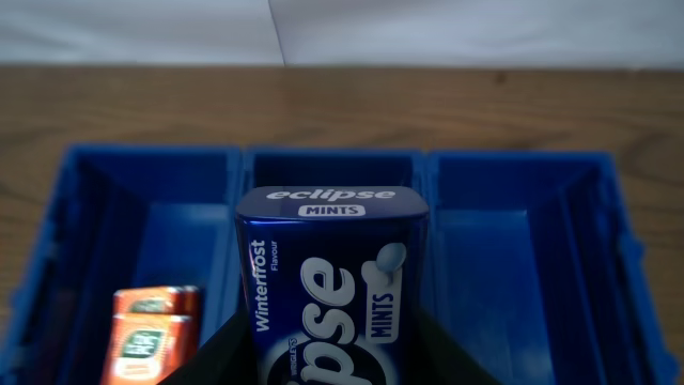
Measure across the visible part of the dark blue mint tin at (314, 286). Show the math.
Physical span ≈ 3.3 cm
Endpoints: (244, 286), (418, 286)
Apparent span = 418 − 244 = 174 px
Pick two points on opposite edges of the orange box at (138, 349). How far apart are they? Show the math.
Physical span ≈ 4.1 cm
Endpoints: (108, 348), (186, 351)
Apparent span = √((186 − 108)² + (351 − 348)²) = 78 px
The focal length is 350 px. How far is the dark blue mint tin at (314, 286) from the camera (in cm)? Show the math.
Distance = focal length × physical span ÷ apparent span = 350 × 3.3 ÷ 174 = 6.6 cm
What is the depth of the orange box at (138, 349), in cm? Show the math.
Distance = focal length × physical span ÷ apparent span = 350 × 4.1 ÷ 78 = 18.4 cm
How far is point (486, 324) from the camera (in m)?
0.230
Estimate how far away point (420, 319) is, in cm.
7.4
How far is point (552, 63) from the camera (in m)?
0.304
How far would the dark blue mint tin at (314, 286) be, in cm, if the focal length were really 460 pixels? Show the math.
Distance = focal length × physical span ÷ apparent span = 460 × 3.3 ÷ 174 = 8.7 cm
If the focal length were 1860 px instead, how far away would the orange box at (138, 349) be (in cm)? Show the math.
Distance = focal length × physical span ÷ apparent span = 1860 × 4.1 ÷ 78 = 97.8 cm
